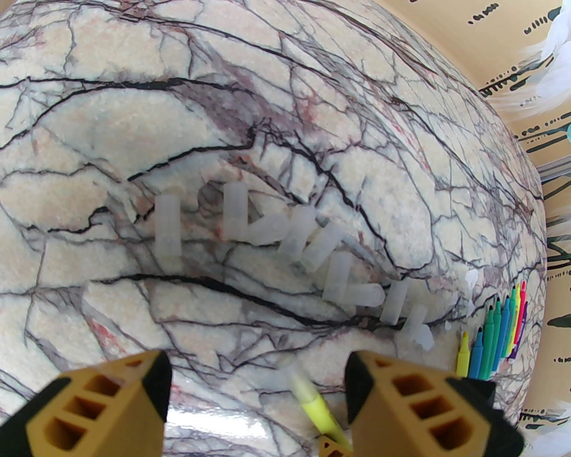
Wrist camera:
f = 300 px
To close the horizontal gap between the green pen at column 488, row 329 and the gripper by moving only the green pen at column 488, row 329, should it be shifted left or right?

left

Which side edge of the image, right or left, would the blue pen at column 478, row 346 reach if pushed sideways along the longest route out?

left

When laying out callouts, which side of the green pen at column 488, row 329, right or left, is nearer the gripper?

left

